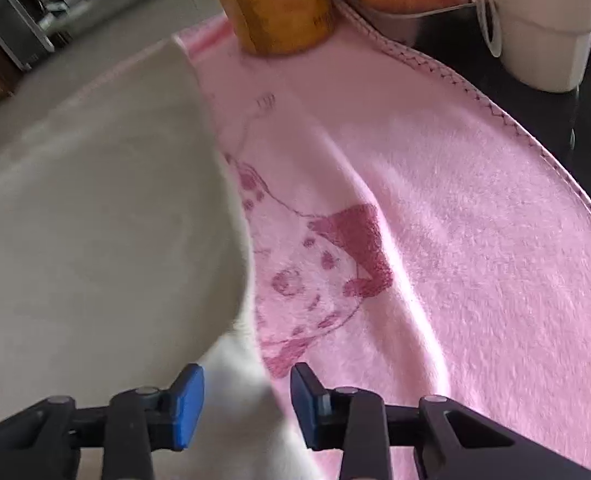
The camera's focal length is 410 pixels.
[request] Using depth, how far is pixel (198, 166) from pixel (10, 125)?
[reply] 171.8 centimetres
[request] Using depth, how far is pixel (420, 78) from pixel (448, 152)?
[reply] 7.0 centimetres
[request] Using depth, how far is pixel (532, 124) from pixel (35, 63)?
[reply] 227.6 centimetres
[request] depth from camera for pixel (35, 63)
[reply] 168.5 centimetres
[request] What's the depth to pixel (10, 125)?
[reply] 141.5 centimetres
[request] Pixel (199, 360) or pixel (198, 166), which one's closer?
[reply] Pixel (199, 360)
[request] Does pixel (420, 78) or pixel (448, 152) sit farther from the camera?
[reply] Pixel (420, 78)
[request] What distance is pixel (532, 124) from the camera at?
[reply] 21.0 centimetres
